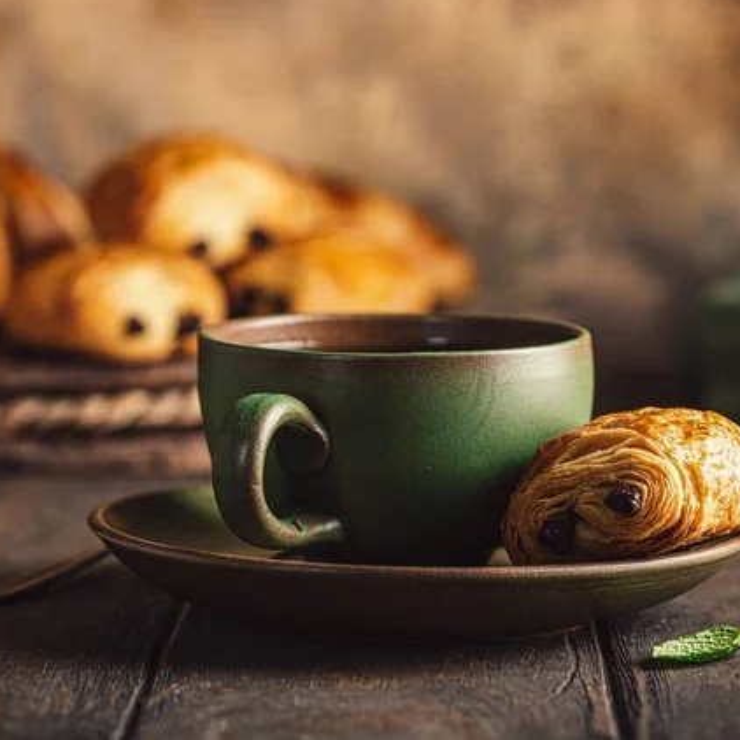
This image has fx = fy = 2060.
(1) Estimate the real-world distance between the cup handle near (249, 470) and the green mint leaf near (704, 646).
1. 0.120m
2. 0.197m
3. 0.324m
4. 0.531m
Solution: 1
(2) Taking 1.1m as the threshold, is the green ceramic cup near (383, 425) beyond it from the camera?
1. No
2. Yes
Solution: 1
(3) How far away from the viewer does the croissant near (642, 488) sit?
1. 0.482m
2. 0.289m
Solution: 1
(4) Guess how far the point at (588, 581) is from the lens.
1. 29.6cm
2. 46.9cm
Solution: 2
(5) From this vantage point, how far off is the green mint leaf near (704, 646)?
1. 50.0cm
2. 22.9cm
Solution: 1
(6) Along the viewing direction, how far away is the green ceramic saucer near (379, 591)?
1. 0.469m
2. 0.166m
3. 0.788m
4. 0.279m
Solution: 1
